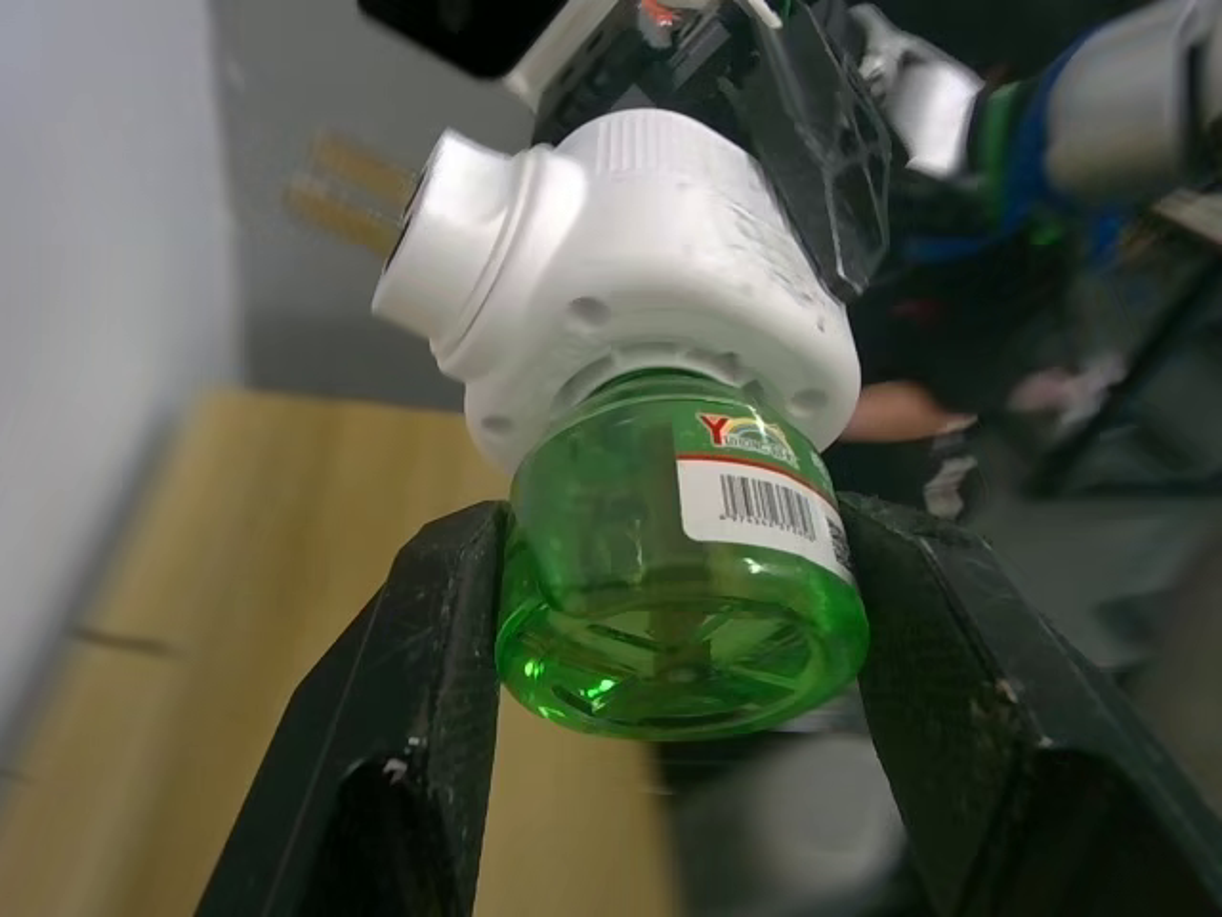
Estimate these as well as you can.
Query: Report the depth value at the green liquid bottle. In centimeters, please. Round it. Format: JSON
Result: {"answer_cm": 7}
Query: How far should the jaws open to grab the green liquid bottle, in centimeters? Round it. Format: JSON
Result: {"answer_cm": 4}
